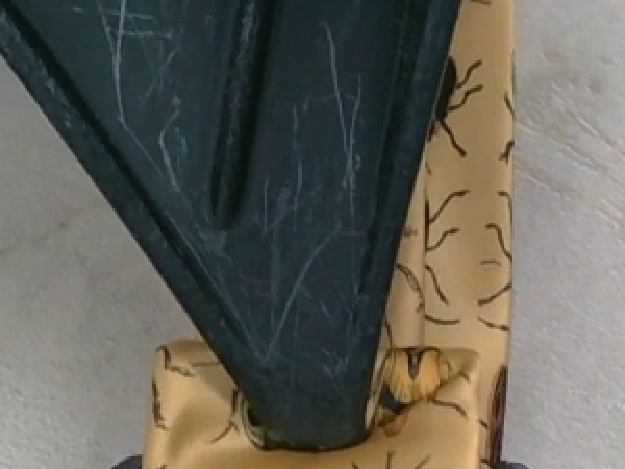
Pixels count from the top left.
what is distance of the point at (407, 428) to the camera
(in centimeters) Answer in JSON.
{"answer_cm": 12.5}

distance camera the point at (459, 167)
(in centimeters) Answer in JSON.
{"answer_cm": 14.1}

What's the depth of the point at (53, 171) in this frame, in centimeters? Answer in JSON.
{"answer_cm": 18.6}

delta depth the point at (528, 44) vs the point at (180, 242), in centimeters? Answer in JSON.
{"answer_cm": 9.3}

